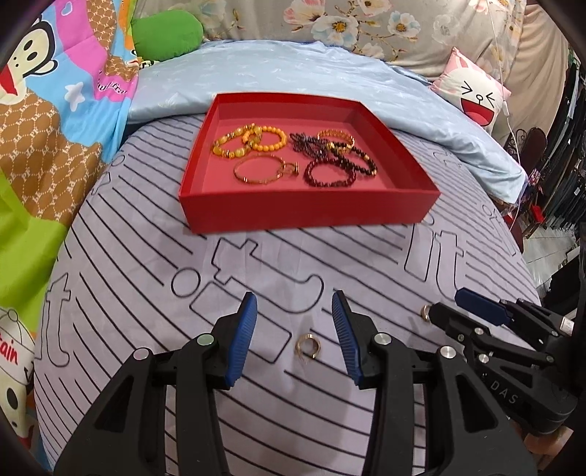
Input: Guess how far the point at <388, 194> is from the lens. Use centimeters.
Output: 18.0 cm
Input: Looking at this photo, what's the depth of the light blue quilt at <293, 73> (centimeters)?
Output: 42.8 cm
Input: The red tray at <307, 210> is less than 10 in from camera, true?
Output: yes
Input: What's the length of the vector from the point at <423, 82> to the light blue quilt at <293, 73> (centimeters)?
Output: 84.3 cm
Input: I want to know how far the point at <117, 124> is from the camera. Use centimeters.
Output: 25.9 cm
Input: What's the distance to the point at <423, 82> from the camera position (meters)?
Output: 0.783 m
